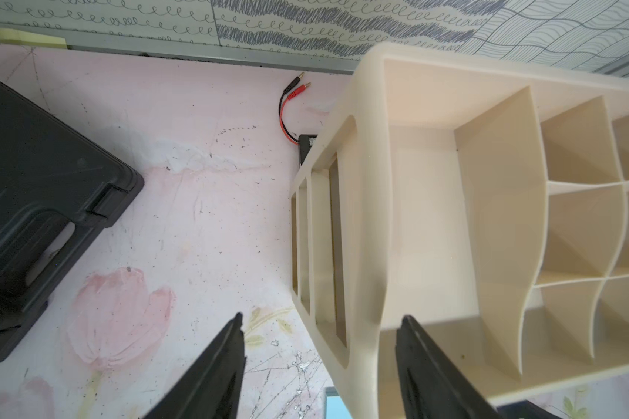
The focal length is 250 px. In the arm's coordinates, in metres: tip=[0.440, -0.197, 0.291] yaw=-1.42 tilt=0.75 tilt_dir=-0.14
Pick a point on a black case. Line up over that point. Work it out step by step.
Black case: pixel (46, 179)
Spot straight below the gripper: (272, 277)
Offset right in the picture ~ -0.235 m
Offset up in the picture ~ 0.097 m
Picture right, in the arm's axes = (cos(yaw), sin(yaw)) = (cos(-1.42), sin(-1.42)) = (0.150, -0.989)
Picture up, in the arm's axes = (-sin(yaw), cos(yaw)) = (0.989, 0.150)
Move = offset right * picture right + offset up * picture up = -0.235 * (0.150, -0.989) + 0.097 * (0.989, 0.150) = (0.061, 0.247) m
Target = tip + move = (0.440, -0.197) + (0.061, 0.247) = (0.501, 0.050) m
Distance to move = sqrt(0.061**2 + 0.247**2) = 0.254 m
Lined up before moving (within 0.02 m)? 0.254 >= 0.02, so no
